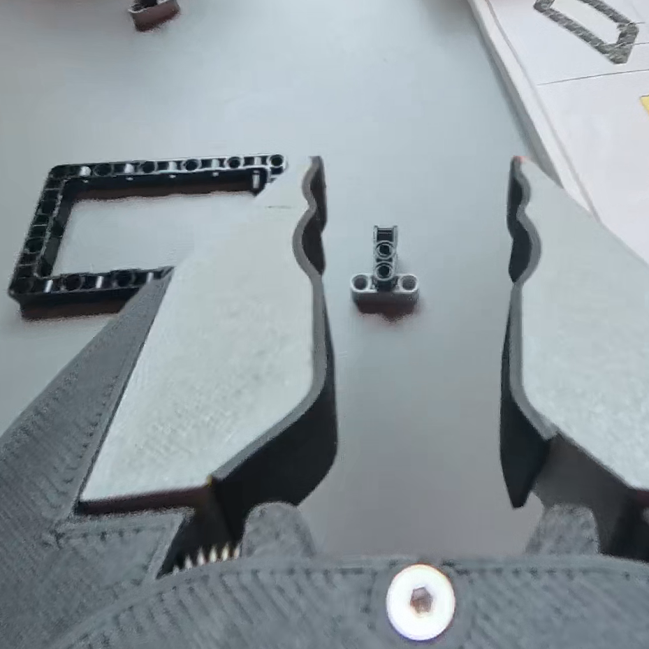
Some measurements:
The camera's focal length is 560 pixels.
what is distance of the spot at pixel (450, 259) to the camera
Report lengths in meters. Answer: Approximately 0.196 meters.
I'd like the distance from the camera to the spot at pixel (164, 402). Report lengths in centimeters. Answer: 8.0 centimeters, roughly.
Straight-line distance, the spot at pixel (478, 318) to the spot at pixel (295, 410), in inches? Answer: That's roughly 4.9 inches.
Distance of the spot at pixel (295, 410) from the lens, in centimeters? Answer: Estimated at 7.6 centimeters.
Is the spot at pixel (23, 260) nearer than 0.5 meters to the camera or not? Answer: yep
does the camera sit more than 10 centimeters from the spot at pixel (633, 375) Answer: nope
